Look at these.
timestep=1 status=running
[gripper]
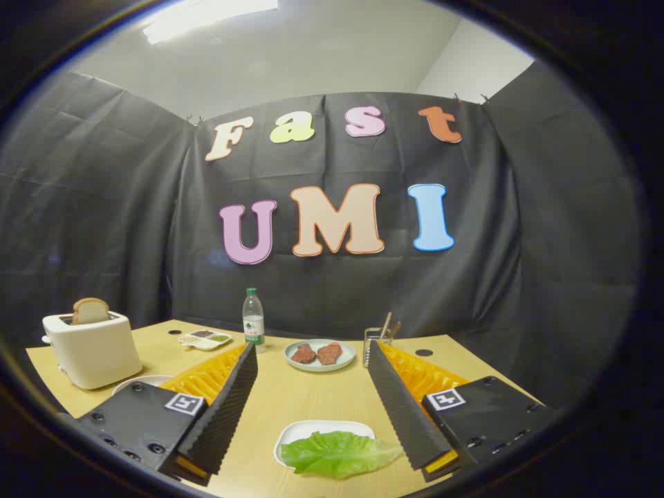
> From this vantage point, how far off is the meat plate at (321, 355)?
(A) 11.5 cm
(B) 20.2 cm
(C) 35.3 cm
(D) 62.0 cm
D
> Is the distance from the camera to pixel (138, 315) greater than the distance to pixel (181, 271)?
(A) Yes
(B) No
B
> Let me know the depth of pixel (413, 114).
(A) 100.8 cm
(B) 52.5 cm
A
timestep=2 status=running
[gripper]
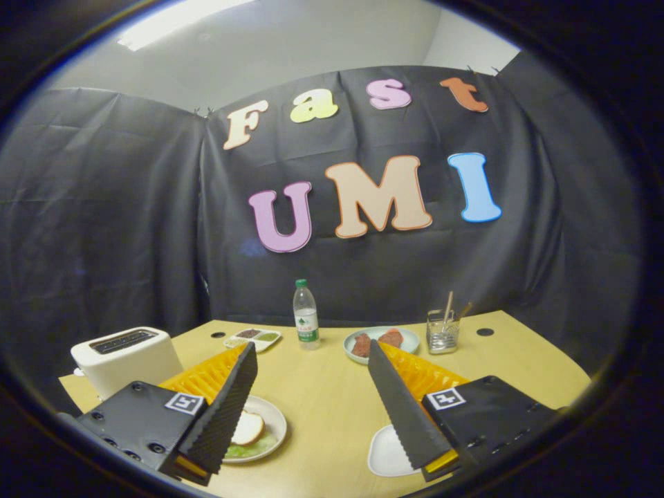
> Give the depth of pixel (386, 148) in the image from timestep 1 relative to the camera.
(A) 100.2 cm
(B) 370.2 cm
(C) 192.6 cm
A
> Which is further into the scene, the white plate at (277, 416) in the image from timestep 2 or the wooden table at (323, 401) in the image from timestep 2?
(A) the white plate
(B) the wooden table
B
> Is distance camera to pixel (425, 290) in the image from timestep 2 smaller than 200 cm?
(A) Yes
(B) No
A
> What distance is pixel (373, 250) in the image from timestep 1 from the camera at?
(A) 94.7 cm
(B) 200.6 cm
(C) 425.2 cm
A
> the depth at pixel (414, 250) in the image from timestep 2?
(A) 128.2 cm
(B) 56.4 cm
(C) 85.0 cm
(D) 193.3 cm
C
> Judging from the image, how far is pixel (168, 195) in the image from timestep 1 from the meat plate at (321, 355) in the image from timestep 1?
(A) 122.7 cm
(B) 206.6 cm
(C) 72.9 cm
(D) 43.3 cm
A
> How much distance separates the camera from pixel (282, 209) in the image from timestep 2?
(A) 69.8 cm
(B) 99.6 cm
B
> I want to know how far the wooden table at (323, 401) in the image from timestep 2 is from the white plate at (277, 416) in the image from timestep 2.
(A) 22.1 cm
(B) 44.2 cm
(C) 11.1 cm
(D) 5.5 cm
C
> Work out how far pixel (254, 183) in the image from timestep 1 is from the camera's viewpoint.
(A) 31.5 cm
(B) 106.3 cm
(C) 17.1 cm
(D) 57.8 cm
B
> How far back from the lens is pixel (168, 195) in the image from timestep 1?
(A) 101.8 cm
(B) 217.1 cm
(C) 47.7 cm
A
